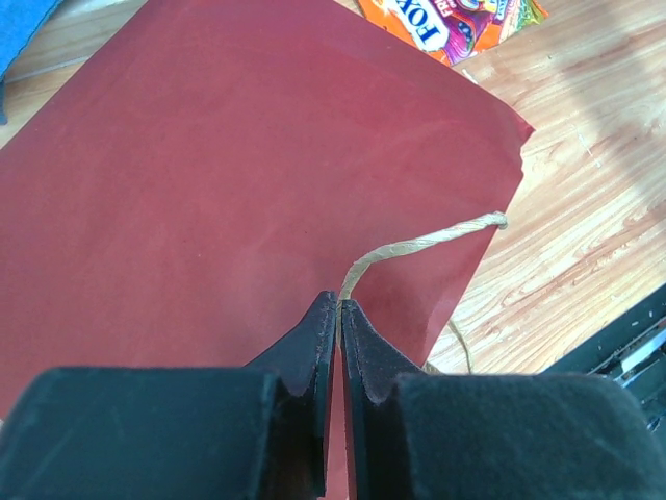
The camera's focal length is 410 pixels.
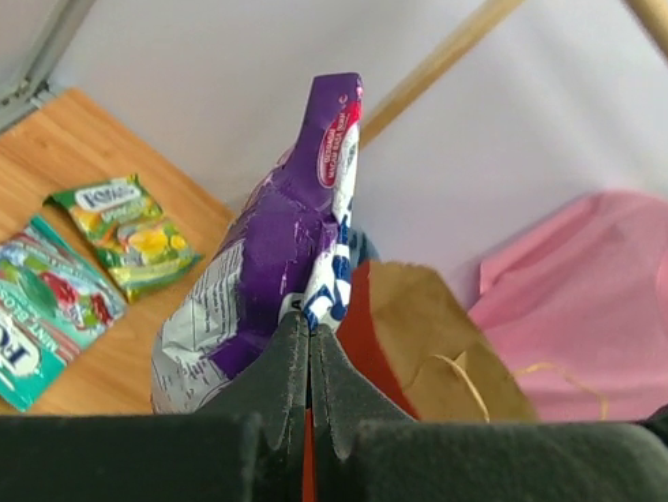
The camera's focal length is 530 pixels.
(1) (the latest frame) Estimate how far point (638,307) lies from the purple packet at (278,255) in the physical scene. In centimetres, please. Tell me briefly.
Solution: A straight line from the purple packet at (278,255) to point (638,307) would be 72.5 centimetres long.
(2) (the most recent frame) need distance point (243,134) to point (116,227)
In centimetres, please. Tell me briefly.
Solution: Between point (243,134) and point (116,227), the distance is 25.2 centimetres.
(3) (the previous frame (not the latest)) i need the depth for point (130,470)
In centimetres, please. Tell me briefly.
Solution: The range from the camera to point (130,470) is 2.9 centimetres.
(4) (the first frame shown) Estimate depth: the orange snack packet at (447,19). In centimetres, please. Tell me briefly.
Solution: From the lens, the orange snack packet at (447,19) is about 41.4 centimetres away.
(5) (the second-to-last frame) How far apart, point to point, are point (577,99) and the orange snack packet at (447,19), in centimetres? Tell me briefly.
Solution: From point (577,99) to the orange snack packet at (447,19) it is 17.7 centimetres.
